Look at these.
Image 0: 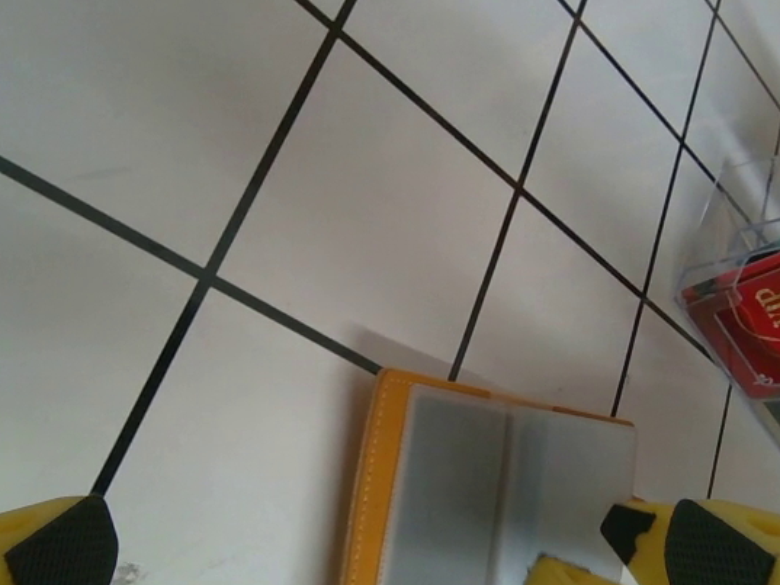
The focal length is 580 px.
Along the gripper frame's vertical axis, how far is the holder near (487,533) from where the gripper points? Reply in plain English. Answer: I'd say 94 mm down.
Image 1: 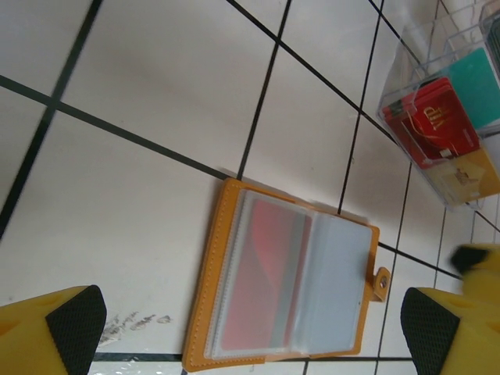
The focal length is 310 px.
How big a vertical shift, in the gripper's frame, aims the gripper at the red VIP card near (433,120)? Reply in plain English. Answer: 6 mm up.
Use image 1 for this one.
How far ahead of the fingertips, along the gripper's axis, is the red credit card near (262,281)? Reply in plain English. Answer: Estimated 71 mm.
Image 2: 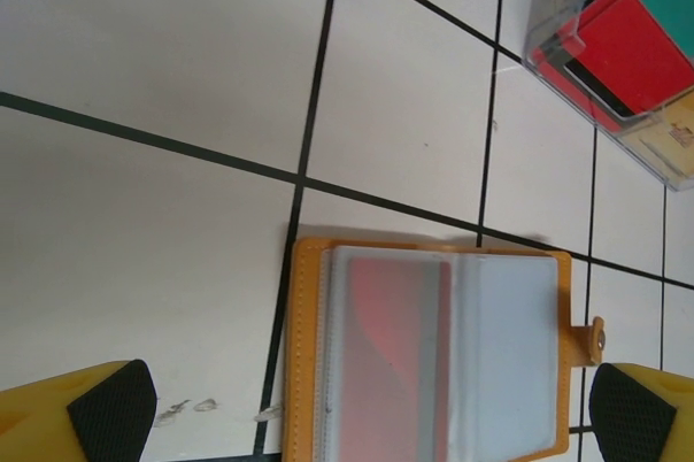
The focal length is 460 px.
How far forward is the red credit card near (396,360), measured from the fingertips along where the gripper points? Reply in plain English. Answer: About 67 mm, forward only.
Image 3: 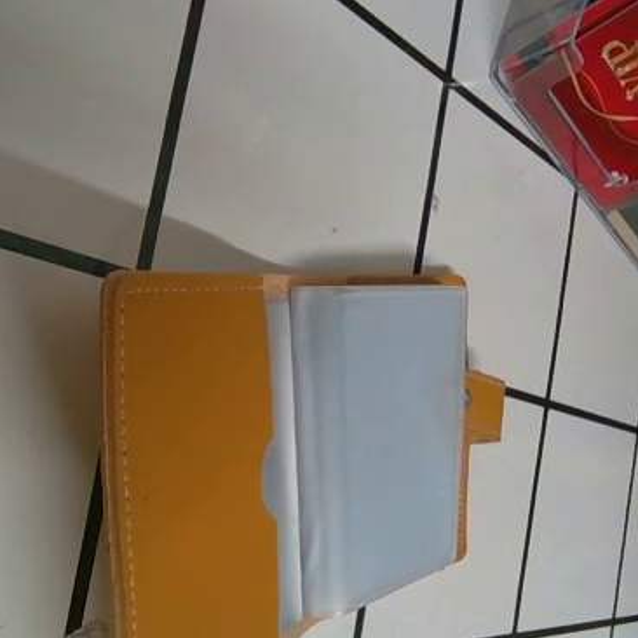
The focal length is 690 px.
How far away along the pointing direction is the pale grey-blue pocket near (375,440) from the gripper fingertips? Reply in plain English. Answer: Roughly 106 mm.
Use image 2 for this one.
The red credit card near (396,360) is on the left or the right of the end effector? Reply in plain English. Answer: Easy: right.
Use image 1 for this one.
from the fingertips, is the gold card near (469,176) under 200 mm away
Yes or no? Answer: no
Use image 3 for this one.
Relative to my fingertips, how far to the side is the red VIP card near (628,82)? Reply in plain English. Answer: It comes to 119 mm right.
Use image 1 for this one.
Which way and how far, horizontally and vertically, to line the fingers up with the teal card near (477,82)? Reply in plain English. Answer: The offset is 189 mm right and 39 mm up.
